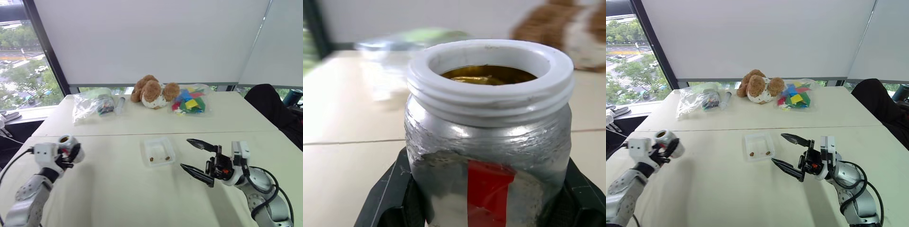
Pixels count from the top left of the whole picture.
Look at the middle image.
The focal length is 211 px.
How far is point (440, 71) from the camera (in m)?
0.07
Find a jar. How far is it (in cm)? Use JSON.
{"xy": [487, 159], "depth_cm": 5.3}
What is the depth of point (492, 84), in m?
0.07
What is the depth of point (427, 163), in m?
0.06
